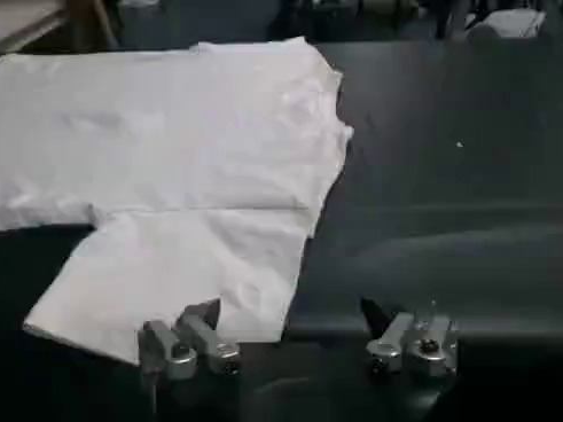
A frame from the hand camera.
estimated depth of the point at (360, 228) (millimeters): 348
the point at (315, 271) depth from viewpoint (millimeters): 309
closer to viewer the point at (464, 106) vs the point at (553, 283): point at (553, 283)
